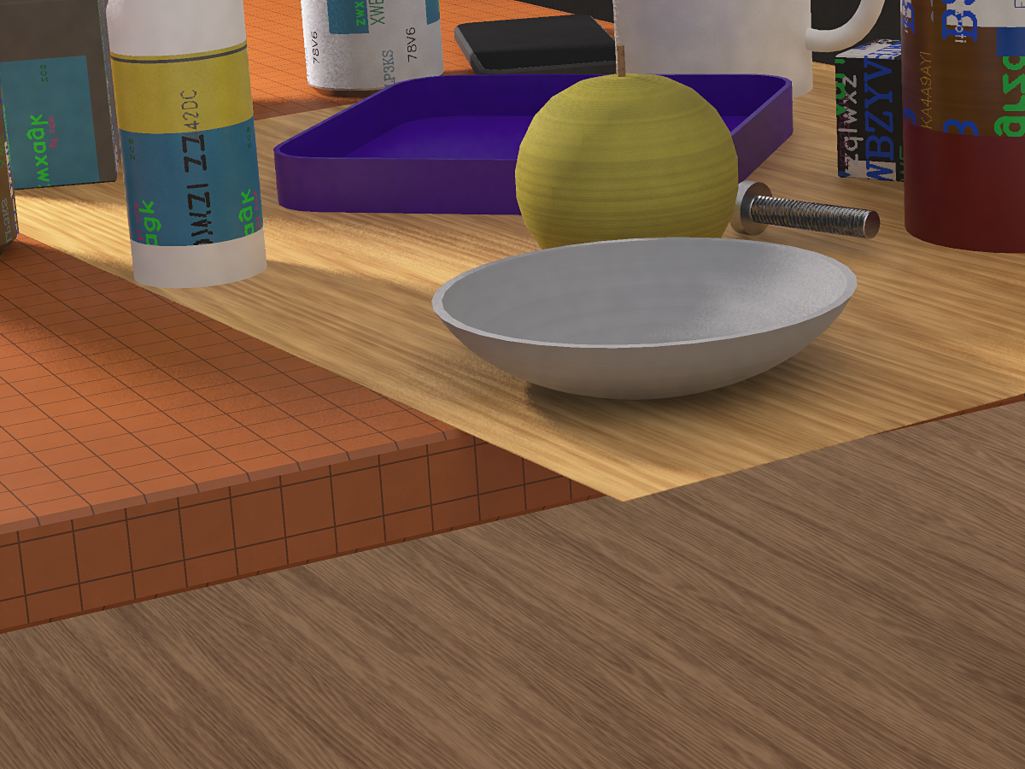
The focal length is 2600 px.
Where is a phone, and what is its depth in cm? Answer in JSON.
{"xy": [538, 46], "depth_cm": 129.4}
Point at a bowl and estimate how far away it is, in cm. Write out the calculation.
Position in the image: (645, 311)
Edges: (447, 327), (842, 309)
Size in pixels = √((842 − 447)² + (327 − 309)²) = 395 px
Actual size ≈ 11.2 cm
Distance from the camera = focal length × actual size ÷ size in pixels = 2600 × 11.2 ÷ 395 = 73.7 cm
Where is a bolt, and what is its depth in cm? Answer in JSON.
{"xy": [797, 214], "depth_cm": 90.5}
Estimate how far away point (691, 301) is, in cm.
80.9
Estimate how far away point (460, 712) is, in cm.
271.2
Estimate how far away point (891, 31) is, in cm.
498.4
